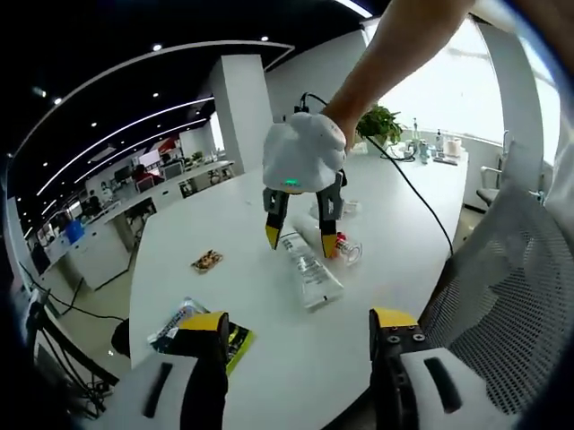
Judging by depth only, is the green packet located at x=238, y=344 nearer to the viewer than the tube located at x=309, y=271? Yes
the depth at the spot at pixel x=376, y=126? 37.1 in
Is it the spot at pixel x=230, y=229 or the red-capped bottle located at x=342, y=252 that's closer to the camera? The red-capped bottle located at x=342, y=252
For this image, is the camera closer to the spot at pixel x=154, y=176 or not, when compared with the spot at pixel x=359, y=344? No
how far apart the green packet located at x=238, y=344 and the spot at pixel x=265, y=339 1.5 in
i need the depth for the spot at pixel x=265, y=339 8.0 in
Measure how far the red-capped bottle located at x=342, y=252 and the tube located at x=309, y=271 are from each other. 2.4 in
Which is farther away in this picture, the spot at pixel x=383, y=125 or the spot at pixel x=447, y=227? The spot at pixel x=383, y=125
